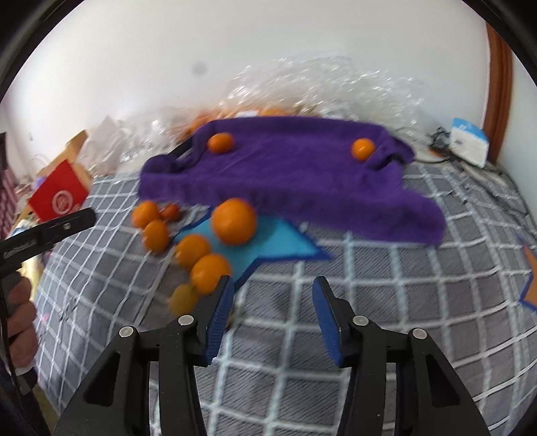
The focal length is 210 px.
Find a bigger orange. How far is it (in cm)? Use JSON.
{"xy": [234, 221], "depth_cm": 17.4}
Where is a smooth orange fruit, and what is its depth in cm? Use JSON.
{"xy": [205, 274], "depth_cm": 14.8}
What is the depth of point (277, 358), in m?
0.120
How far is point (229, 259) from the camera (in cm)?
18.6
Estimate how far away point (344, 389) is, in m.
0.097
